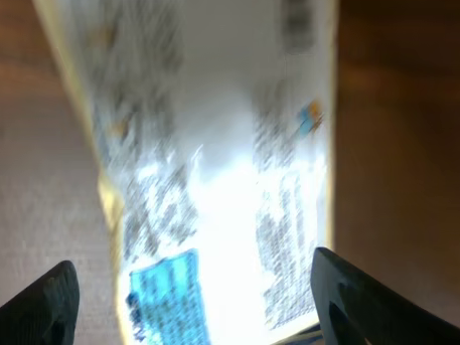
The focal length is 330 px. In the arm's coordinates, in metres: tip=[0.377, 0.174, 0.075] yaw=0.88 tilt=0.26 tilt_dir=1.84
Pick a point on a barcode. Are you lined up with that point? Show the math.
Barcode: pixel (291, 13)
Going straight down, the gripper lands at: (161, 194)
Offset right in the picture ≈ 0.066 m
Offset up in the picture ≈ 0.093 m
Picture right, in the arm's axes = (cos(yaw), sin(yaw)) = (cos(0.88), sin(0.88)) = (0.637, 0.771)
Picture up, in the arm's axes = (-sin(yaw), cos(yaw)) = (-0.771, 0.637)
Move = offset right × picture right + offset up × picture up = 0.066 × (0.637, 0.771) + 0.093 × (-0.771, 0.637) = (-0.030, 0.110) m
Goal = tip + move = (0.377, 0.174) + (-0.030, 0.110) = (0.347, 0.284) m
Distance to move = √((-0.030)² + 0.110²) = 0.114 m
Lined up (within 0.02 m)? 0.114 ≥ 0.02, so no
